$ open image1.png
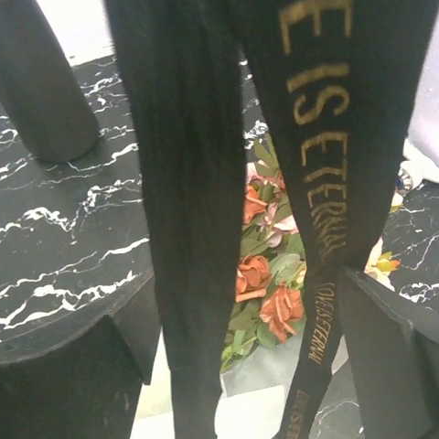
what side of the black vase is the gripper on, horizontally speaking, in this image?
right
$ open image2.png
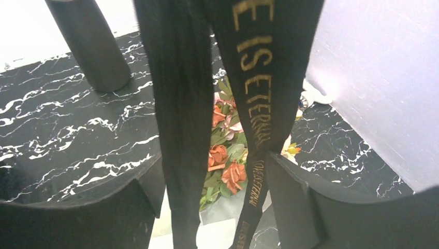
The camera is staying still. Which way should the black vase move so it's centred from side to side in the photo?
right
